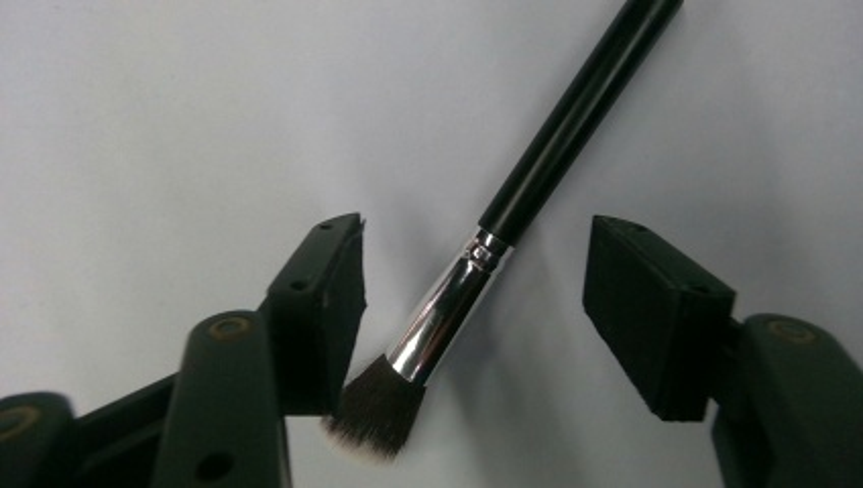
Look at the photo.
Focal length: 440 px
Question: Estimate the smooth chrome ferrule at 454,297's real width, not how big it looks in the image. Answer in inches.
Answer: I'd say 0.5 in.

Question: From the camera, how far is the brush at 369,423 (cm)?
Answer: Roughly 12.9 cm.

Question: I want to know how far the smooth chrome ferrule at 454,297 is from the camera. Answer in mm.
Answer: Looks like 121 mm.

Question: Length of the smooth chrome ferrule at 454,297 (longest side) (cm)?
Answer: Maybe 4.7 cm.

